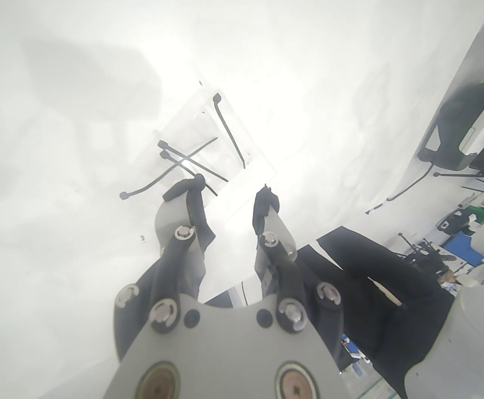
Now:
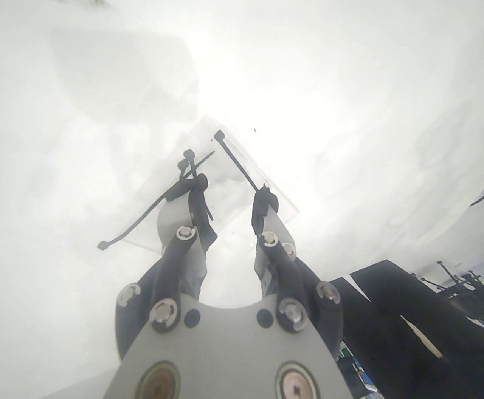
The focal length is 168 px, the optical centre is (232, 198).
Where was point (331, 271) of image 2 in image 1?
[299, 237]
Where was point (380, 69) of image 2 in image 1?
[309, 26]
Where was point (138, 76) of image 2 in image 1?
[68, 13]
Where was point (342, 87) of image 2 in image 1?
[278, 42]
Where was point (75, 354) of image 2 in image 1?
[41, 354]
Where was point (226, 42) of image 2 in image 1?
out of view
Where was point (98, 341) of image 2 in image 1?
[67, 334]
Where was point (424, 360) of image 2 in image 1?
[389, 310]
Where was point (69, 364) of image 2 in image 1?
[35, 366]
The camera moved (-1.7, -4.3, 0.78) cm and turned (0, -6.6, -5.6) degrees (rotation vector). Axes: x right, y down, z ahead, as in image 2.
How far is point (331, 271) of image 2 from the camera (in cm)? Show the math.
Match in image 1: (299, 237)
Lens distortion: small
With the camera's turn undone = (299, 237) rotated by (0, 6.6, 5.6) degrees = (318, 247)
Disparity in y = 247 - 271 = -24 px
Pixels from centre = 247 - 198 = 49 px
Depth = (focal length * move down - pixels from centre * move ahead) / disparity = (168 * (-4.3) - 49 * 0.78) / (-24) = (-722.4 - 38.22) / (-24) = -760.62 / (-24) = 31.7 cm
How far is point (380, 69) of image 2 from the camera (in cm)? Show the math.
Match in image 1: (309, 26)
Lens distortion: small
With the camera's turn undone = (309, 26) rotated by (0, 6.6, 5.6) degrees = (352, 24)
Disparity in y = 24 - 69 = -45 px
Pixels from centre = 24 - 198 = -174 px
Depth = (focal length * move down - pixels from centre * move ahead) / disparity = (168 * (-4.3) - (-174) * 0.78) / (-45) = (-722.4 - (-135.72)) / (-45) = -586.68 / (-45) = 13.0 cm
